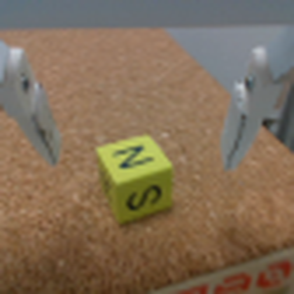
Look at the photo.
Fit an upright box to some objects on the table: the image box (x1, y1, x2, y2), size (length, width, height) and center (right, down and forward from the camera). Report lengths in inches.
- yellow letter cube: [98, 136, 172, 224]; [1.4, 1.4, 1.4]; [-0.3, 0.8, 8.9] in

